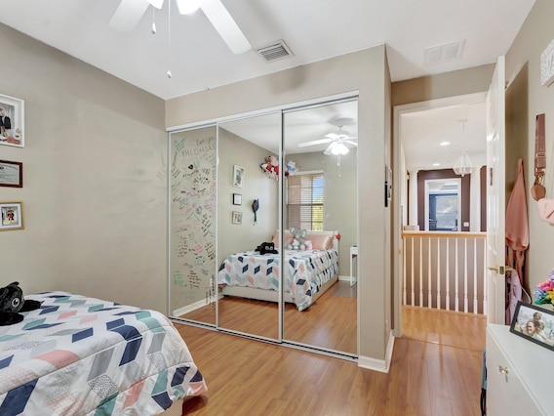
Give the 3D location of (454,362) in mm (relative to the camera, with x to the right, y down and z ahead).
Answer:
(1515, 1321, 2369)

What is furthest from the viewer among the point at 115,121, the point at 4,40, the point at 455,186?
the point at 455,186

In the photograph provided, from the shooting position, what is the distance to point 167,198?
11.3 ft

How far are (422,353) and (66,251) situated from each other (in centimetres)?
329

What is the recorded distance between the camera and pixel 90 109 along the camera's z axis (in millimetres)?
2643

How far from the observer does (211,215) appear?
3211 mm

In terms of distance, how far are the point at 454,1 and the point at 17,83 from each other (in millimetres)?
3172

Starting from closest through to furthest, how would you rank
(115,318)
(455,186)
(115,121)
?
(115,318), (115,121), (455,186)

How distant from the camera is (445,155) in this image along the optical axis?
635 centimetres

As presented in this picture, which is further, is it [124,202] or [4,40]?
[124,202]

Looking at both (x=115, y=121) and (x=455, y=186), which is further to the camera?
(x=455, y=186)

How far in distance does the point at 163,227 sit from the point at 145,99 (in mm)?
1484

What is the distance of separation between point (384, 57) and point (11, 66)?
2896 millimetres

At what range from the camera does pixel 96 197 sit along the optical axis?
2674 mm

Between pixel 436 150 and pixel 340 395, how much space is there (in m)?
5.50

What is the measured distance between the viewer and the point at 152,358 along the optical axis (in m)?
1.64

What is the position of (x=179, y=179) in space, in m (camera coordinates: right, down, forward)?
(-1.18, -0.35, 3.43)

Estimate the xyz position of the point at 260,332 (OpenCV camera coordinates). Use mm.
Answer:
(-164, 1283, 2889)

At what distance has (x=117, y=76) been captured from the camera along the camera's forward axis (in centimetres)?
287

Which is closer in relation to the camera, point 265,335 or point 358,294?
point 358,294

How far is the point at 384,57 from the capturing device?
7.48 feet

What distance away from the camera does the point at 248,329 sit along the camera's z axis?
9.73 feet

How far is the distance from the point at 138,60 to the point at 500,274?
3.30 meters
